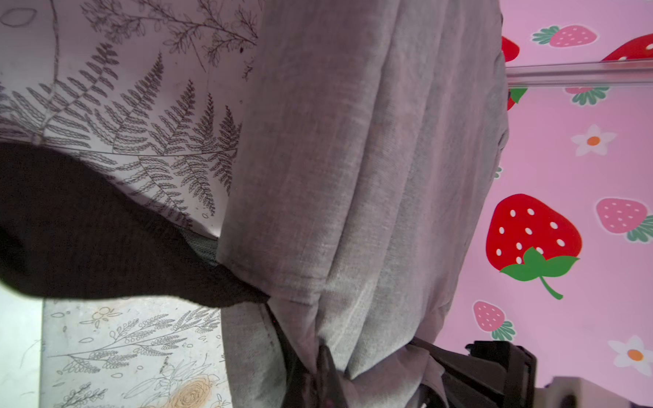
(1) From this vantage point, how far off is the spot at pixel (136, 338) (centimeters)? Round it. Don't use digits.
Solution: sixteen centimetres
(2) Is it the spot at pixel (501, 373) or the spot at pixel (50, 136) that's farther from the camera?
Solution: the spot at pixel (501, 373)
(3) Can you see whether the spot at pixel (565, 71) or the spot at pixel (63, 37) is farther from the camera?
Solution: the spot at pixel (565, 71)
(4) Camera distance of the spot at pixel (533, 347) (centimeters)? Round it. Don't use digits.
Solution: fifty-six centimetres
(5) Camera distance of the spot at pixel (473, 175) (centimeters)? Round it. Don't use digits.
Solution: twenty-eight centimetres
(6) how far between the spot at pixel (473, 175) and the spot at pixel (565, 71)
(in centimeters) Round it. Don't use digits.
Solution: fifty centimetres
